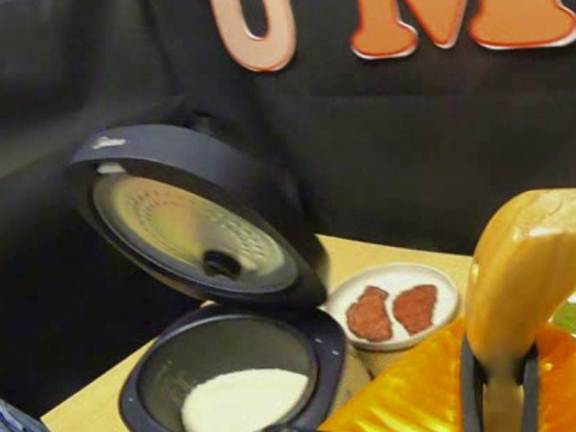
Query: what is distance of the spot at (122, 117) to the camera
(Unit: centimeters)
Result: Around 102.0 cm.
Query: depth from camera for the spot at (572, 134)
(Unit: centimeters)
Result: The depth is 50.9 cm.
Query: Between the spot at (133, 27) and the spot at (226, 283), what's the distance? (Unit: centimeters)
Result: Just about 75.6 cm.
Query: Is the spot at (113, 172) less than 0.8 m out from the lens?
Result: Yes
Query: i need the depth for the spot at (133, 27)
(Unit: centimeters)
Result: Approximately 92.7 cm.
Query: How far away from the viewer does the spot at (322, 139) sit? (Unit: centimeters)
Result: It's about 83.8 cm away.
